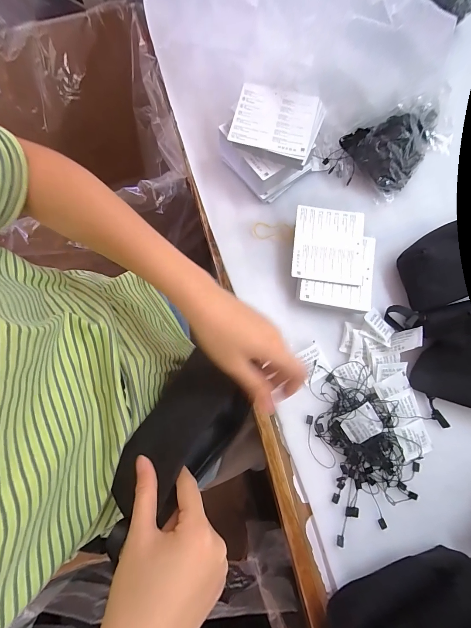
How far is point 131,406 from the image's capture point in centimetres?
28.8

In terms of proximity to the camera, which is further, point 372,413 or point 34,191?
point 372,413

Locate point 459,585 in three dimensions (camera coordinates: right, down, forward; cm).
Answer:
(21.2, 25.7, 27.2)

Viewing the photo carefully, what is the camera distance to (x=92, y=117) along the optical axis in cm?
94.8

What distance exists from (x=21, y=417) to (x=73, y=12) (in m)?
0.959

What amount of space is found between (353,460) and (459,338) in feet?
0.615

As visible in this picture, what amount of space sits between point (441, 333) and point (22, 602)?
1.469 feet

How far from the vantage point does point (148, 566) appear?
7.67 inches

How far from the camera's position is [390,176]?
1.306 ft

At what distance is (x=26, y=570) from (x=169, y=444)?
0.144 m

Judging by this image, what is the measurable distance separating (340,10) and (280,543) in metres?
0.768

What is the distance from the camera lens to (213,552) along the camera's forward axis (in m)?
0.200

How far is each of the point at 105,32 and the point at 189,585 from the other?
1040mm

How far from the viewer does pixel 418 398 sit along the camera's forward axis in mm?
360

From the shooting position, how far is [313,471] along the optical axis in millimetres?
343

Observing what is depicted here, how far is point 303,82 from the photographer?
37.7 cm

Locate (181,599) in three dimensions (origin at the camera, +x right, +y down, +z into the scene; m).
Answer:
(-0.035, 0.185, 0.186)

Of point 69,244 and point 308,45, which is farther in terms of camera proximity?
point 69,244

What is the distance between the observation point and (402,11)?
0.318 m

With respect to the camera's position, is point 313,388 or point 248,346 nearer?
point 248,346

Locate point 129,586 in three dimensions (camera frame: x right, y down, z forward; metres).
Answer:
(-0.070, 0.181, 0.190)

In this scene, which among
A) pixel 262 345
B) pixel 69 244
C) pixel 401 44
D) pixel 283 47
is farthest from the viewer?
pixel 69 244

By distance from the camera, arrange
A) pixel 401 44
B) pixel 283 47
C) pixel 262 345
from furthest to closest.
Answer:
pixel 283 47, pixel 401 44, pixel 262 345
